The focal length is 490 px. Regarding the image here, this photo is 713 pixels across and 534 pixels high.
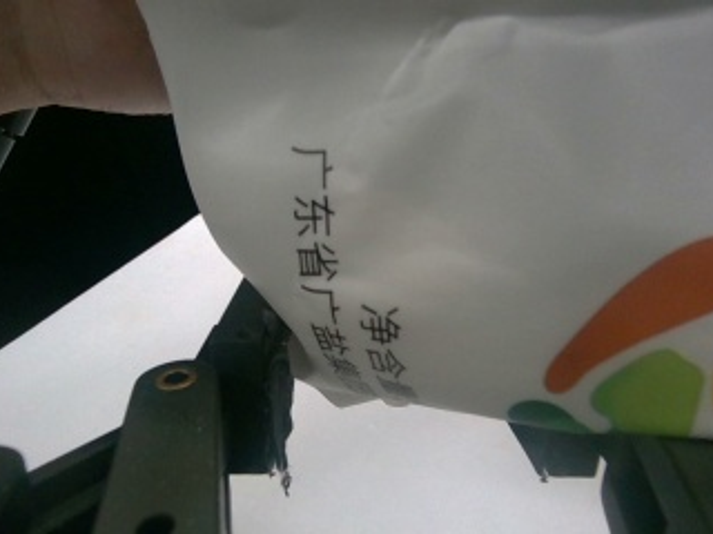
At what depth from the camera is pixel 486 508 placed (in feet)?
0.66

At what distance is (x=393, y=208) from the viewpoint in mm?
61

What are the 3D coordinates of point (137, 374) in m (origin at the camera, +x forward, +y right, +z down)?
(0.322, -0.147, 0.073)

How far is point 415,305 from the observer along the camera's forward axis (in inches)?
2.50

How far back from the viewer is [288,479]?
8.85 inches

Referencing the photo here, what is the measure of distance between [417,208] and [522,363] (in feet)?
0.08

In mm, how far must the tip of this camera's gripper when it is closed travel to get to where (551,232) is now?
61

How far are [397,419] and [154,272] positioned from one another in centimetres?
30.3

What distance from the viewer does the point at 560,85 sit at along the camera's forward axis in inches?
2.03

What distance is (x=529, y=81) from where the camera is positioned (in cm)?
5.2

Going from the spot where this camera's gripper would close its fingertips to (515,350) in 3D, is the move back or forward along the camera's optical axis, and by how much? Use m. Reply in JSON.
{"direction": "back", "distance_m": 0.051}

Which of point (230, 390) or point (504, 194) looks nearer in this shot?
point (504, 194)

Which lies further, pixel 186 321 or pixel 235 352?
pixel 186 321

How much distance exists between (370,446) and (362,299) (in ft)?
0.63

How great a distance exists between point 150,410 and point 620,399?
0.199 ft

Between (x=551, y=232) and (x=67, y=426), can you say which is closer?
(x=551, y=232)

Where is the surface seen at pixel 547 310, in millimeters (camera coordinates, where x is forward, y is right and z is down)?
(58, 23, 5)

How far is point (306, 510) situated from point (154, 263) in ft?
1.08

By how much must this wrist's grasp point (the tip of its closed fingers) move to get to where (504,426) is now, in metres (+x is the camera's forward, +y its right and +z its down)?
(0.124, 0.065, 0.071)

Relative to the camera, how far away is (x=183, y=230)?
535 mm

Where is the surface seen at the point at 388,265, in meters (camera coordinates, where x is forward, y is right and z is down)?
(0.064, 0.004, 0.000)

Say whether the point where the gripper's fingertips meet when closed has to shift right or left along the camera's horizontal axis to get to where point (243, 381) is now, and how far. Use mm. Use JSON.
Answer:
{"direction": "left", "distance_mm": 25}

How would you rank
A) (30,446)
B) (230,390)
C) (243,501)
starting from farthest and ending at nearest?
1. (30,446)
2. (243,501)
3. (230,390)

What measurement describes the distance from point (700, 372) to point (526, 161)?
3.2cm

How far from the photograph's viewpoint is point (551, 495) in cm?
20.2

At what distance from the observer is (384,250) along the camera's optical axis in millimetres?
63

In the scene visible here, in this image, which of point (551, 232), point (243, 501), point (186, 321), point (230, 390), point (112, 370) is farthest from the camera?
point (186, 321)
